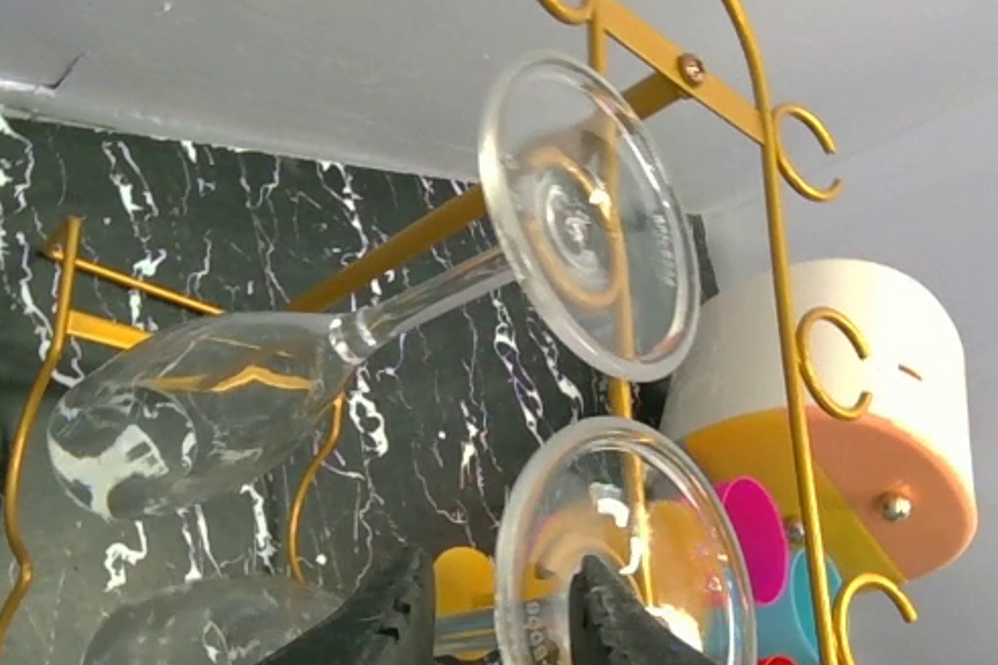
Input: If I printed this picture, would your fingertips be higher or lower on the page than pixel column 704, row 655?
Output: higher
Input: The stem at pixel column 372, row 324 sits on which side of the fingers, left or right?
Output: left
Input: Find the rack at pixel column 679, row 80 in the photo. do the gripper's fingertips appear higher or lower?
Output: lower
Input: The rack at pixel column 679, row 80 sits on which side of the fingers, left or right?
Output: right
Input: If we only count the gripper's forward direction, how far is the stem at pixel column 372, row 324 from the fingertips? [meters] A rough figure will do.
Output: about 0.09 m
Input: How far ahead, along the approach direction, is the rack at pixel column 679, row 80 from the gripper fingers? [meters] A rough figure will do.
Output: about 0.15 m
